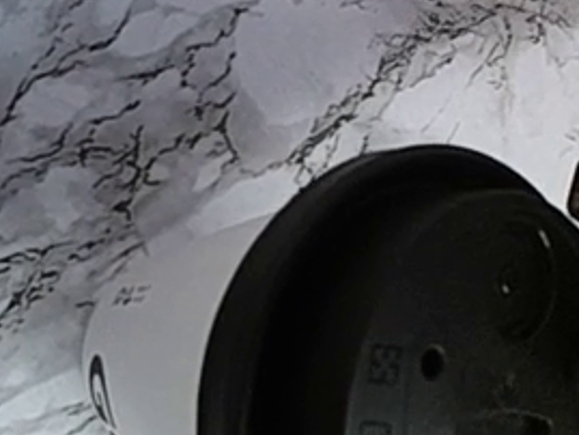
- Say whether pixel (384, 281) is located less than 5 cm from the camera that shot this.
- Nope
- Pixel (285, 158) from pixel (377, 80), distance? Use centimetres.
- 5.2 cm
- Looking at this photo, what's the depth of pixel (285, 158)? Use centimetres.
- 23.4 cm
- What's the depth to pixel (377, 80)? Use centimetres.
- 26.0 cm
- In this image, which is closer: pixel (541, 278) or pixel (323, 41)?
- Pixel (541, 278)
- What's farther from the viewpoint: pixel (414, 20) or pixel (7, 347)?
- Pixel (414, 20)
